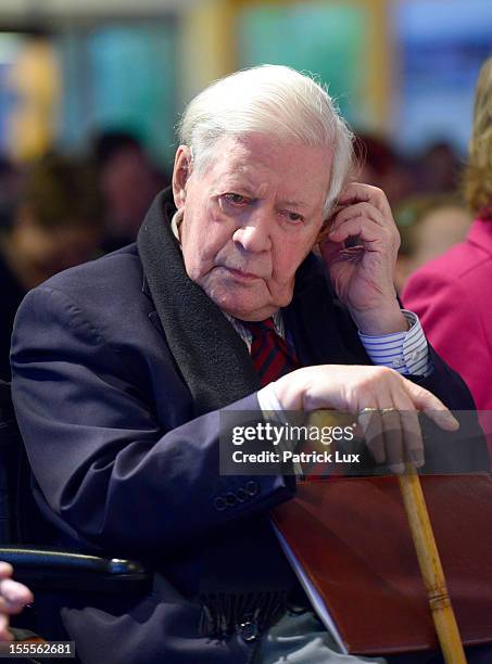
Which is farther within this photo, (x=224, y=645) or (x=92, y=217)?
(x=92, y=217)

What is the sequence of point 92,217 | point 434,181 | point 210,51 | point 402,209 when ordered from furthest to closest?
point 210,51, point 434,181, point 92,217, point 402,209

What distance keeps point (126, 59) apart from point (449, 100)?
11.6 feet

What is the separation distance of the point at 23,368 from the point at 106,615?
23.3 inches

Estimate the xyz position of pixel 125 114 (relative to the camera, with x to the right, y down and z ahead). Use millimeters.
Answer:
(-1160, -2094, 21637)

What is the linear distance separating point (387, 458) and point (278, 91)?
0.97m

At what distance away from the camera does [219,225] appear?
498 cm

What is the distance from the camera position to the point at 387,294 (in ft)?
18.3

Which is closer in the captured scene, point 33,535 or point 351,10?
point 33,535

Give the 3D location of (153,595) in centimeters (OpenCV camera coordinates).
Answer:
(-19, 54, 457)

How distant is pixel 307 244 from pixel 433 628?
112 centimetres

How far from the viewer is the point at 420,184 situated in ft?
55.3

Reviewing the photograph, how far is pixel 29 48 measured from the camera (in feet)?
60.8

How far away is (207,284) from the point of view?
199 inches

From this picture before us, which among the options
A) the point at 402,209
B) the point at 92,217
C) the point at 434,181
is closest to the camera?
the point at 402,209

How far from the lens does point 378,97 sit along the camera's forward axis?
19834 mm

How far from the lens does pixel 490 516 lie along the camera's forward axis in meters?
4.83

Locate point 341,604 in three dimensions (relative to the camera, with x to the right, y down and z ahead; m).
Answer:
(0.19, 0.54, 4.42)

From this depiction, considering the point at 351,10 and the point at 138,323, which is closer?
the point at 138,323

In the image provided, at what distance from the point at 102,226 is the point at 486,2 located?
919 centimetres

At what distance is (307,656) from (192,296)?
0.97 m

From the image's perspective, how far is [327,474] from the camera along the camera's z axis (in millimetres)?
4677

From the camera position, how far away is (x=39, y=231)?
10.6 metres
